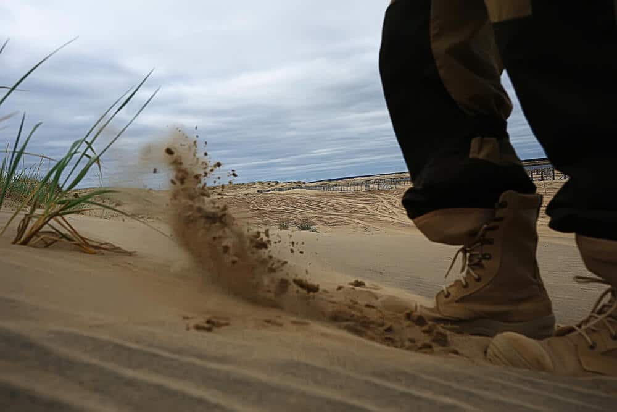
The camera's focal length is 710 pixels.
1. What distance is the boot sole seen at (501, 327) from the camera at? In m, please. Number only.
1.456
